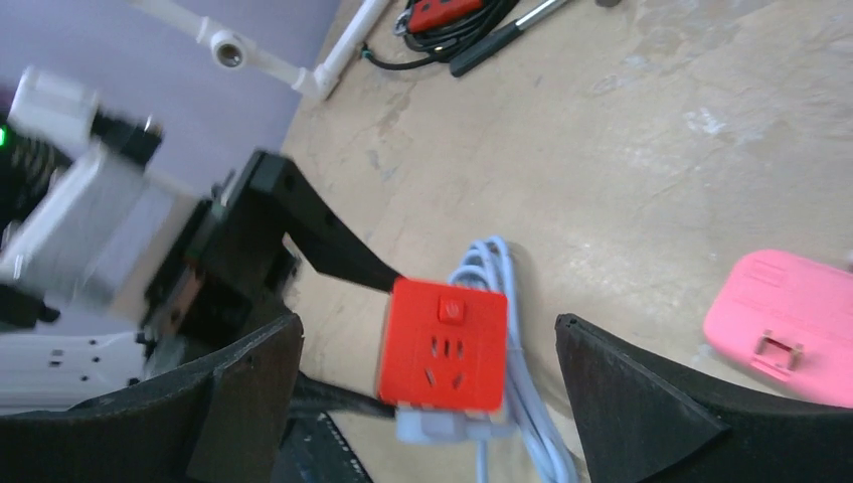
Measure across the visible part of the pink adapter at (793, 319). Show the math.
Actual span ≈ 5.6 cm
Endpoints: (773, 379), (813, 260)
Apparent span = √((813 − 773)² + (379 − 260)²) = 126 px
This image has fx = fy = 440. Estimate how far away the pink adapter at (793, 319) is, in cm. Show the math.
Distance = focal length × actual span ÷ apparent span = 440 × 5.6 ÷ 126 = 19.6 cm
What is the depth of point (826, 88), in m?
0.22
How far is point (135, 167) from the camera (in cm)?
13.4
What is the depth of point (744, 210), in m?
0.23
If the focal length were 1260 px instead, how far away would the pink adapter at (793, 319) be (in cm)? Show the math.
Distance = focal length × actual span ÷ apparent span = 1260 × 5.6 ÷ 126 = 56.0 cm
